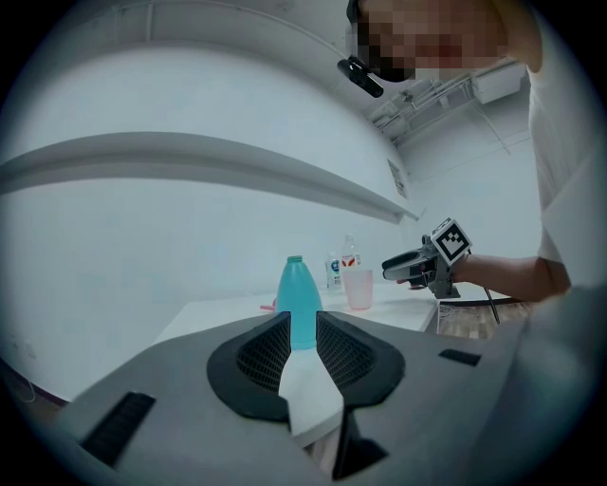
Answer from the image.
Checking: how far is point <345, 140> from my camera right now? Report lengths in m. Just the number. 1.142
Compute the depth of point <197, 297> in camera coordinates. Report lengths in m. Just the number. 0.515
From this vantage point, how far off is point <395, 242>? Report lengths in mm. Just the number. 1588
